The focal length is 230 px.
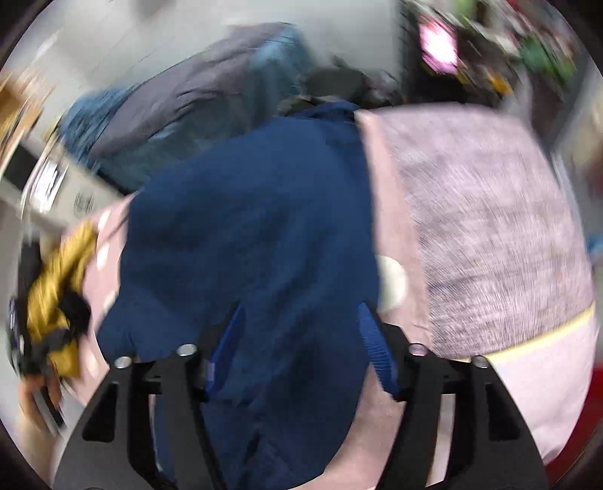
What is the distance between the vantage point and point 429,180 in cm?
26.1

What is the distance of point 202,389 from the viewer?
6.4 centimetres

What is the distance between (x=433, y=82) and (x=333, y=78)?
54.6 cm

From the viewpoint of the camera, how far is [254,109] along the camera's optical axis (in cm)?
79.4

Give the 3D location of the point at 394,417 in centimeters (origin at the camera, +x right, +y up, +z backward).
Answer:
(10.1, -18.7, -19.0)

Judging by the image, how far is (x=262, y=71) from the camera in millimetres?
659

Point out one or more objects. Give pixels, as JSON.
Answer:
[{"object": "mottled grey-pink textile", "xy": [490, 234]}]

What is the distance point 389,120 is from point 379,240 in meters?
0.241

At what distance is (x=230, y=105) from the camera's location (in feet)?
2.340

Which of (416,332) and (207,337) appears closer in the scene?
(207,337)

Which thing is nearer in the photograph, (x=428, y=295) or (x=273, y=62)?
(x=428, y=295)

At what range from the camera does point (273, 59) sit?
64.7 centimetres

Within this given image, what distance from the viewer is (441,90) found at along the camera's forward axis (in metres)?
0.521

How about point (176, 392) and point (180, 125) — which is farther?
point (180, 125)

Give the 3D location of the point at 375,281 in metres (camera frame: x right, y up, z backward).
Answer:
(0.080, -0.037, -0.243)

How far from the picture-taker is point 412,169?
281mm

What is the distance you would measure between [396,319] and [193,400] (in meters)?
0.217

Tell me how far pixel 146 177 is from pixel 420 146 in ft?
5.171
